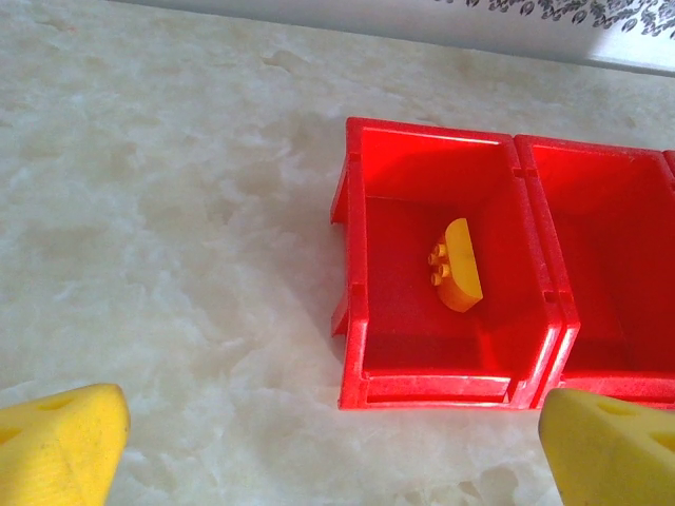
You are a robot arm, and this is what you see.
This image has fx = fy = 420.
Prompt: left or right of the gripper, the yellow-orange curved lego?
Response: My answer: right.

Prompt: Report the distance the yellow-orange curved lego lies ahead of the fingertips along the gripper's heading. [mm]
Response: 190 mm from the fingertips.

